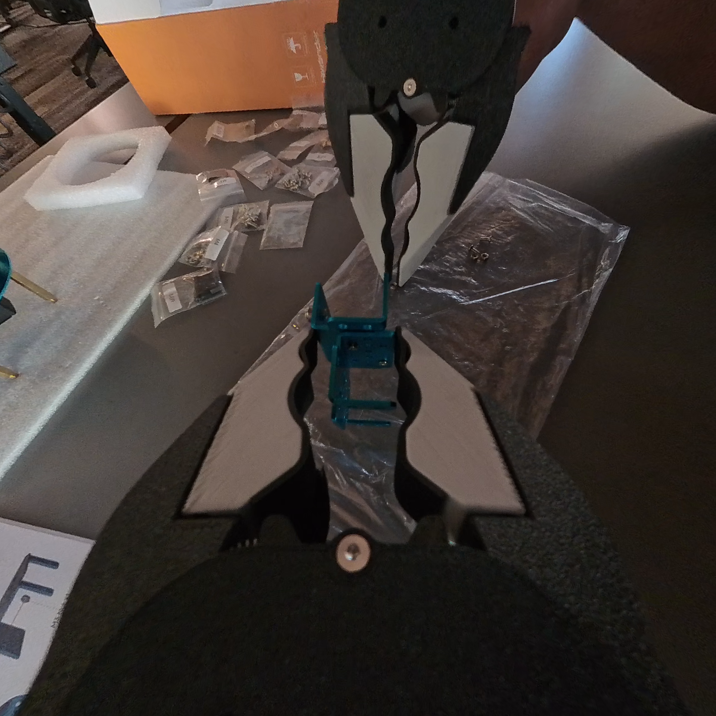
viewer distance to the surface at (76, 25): 302.7 centimetres.
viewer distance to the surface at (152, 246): 27.6 centimetres.
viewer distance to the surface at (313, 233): 26.5 centimetres.
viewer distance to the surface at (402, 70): 13.6 centimetres.
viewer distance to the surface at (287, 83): 34.4 centimetres.
